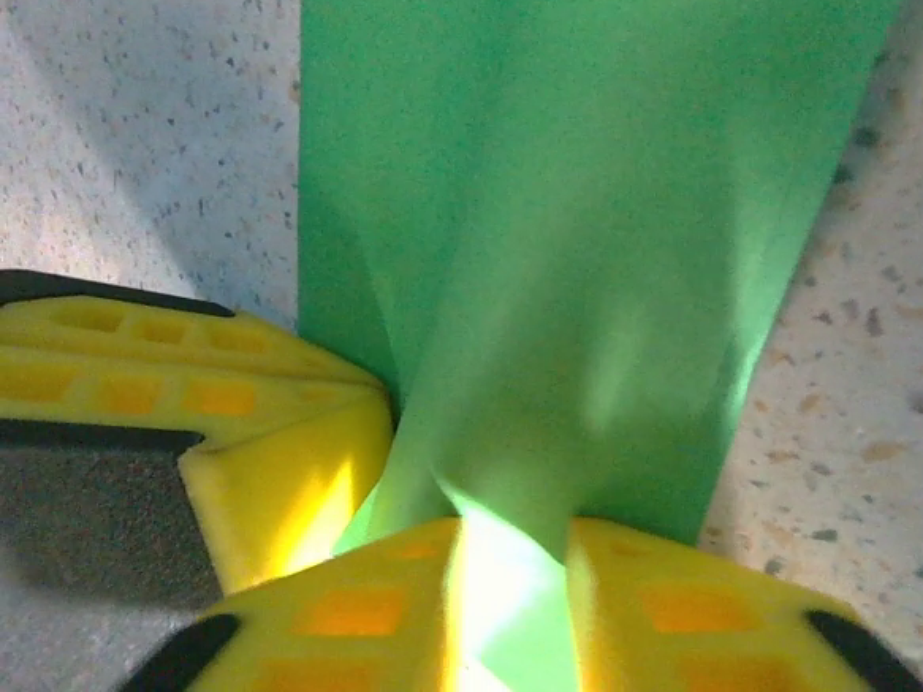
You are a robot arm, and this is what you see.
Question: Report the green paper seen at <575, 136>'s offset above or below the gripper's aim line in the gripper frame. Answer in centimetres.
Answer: 5.8 centimetres up

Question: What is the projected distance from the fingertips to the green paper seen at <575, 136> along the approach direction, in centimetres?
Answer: 1.2 centimetres

